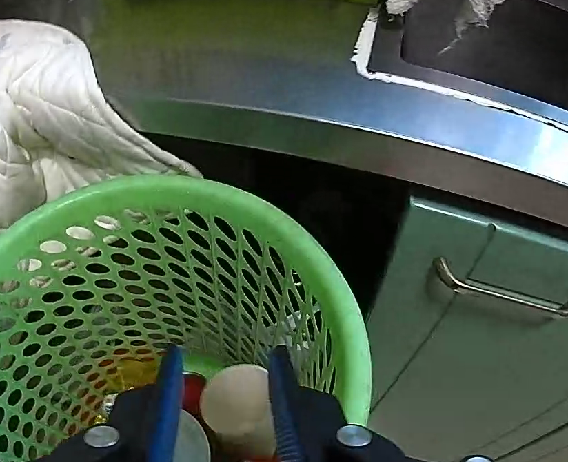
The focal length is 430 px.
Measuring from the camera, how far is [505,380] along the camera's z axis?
382 millimetres

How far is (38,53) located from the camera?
0.966 ft

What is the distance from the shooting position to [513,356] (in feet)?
1.15

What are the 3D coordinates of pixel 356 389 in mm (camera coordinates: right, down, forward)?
(37, 77, 197)

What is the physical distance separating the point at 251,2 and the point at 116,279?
295 mm

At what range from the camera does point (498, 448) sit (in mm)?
512

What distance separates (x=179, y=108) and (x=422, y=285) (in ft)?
0.72

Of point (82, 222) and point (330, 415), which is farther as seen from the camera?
point (82, 222)

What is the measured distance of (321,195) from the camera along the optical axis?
31.0 centimetres

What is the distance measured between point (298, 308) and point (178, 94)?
162 mm

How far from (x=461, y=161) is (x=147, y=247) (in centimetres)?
23.9

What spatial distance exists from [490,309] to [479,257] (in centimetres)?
6.2

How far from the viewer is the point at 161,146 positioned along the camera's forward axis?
0.992 feet

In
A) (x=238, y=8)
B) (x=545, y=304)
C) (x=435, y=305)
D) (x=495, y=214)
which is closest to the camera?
(x=495, y=214)

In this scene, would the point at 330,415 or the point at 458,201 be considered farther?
the point at 458,201

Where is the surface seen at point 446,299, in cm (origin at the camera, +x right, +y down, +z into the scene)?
(13.2, 5.3, 32.2)

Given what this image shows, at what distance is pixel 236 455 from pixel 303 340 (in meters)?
0.13

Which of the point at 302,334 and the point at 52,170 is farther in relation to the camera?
the point at 52,170

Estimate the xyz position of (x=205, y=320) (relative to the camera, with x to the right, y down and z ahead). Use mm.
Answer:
(-73, 84, 387)

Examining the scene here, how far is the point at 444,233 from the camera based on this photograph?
0.28 meters

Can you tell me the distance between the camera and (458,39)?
32.4 centimetres

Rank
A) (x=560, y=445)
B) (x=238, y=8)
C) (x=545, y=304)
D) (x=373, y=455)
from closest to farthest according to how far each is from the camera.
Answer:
(x=373, y=455) → (x=545, y=304) → (x=238, y=8) → (x=560, y=445)

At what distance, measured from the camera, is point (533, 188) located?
0.750 ft
